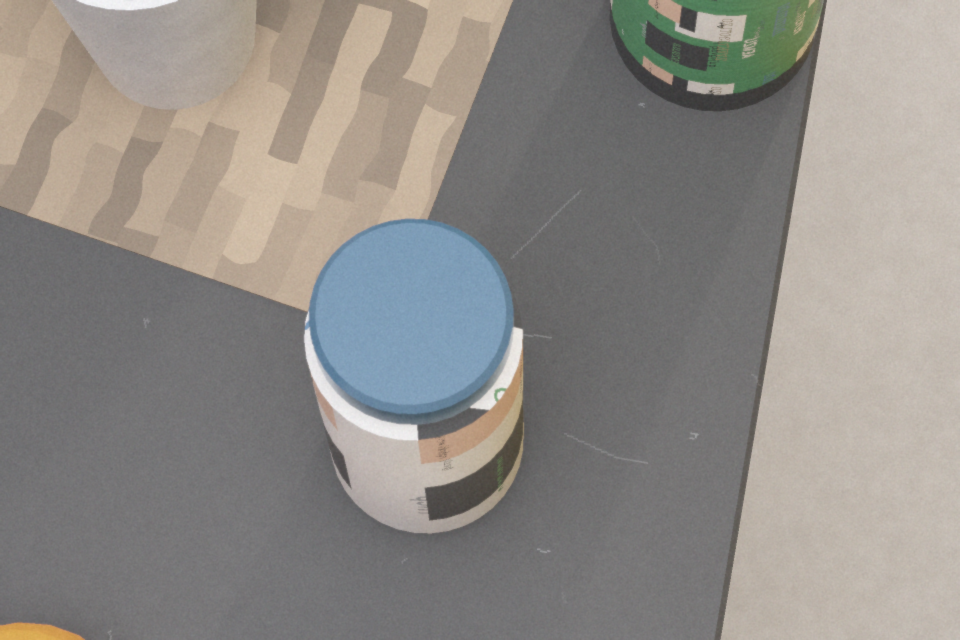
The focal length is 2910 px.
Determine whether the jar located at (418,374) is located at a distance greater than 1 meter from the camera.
no
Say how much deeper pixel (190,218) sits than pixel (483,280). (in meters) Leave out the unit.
0.151
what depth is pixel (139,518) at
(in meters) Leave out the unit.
0.912
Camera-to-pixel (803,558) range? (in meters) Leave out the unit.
1.543
